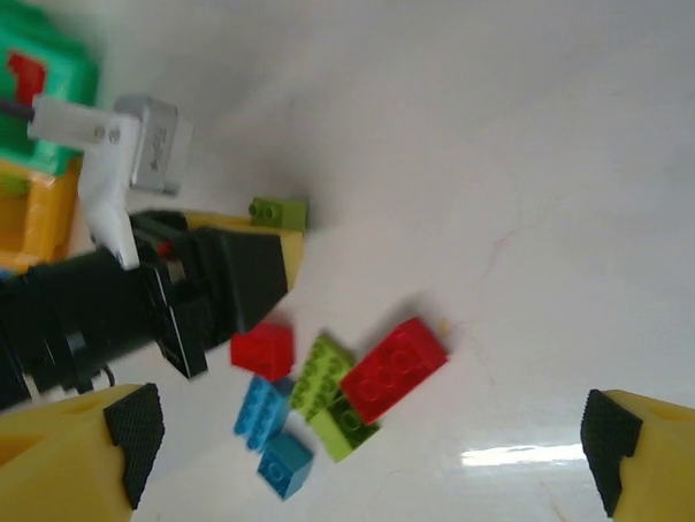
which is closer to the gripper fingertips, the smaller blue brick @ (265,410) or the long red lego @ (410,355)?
the long red lego
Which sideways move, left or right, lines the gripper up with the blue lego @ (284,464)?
left
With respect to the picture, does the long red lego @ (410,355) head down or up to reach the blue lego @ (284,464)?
down
